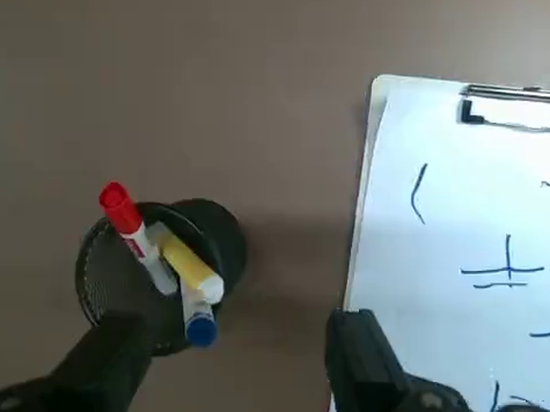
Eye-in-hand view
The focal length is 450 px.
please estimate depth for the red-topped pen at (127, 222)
roughly 23.2 centimeters
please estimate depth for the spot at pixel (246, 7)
roughly 33.1 centimeters
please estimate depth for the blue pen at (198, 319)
roughly 21.9 centimeters
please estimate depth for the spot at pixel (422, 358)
roughly 33.6 centimeters
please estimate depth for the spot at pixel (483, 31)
roughly 31.4 centimeters
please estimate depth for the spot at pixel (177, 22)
roughly 33.8 centimeters
